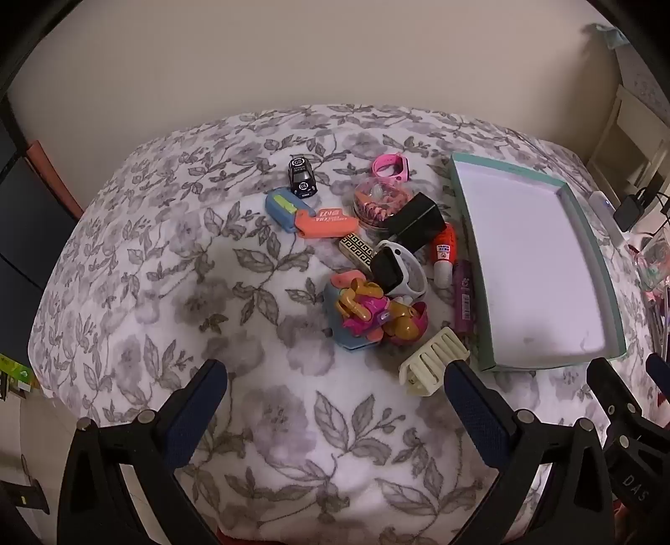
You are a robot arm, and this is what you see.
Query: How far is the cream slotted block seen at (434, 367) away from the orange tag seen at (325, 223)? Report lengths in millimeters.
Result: 181 millimeters
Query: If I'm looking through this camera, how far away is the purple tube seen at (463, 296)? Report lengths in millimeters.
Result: 228 millimeters
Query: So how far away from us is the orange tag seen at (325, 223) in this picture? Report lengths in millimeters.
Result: 270 millimeters
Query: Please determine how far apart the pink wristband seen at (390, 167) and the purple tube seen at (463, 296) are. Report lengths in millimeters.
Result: 219 millimeters
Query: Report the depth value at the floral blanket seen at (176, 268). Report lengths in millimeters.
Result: 288 millimeters
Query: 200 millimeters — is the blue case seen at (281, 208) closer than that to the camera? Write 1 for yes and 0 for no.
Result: 0
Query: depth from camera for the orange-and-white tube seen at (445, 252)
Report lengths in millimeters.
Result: 243 millimeters
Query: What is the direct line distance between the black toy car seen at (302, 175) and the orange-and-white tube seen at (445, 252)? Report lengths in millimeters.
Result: 202 millimeters
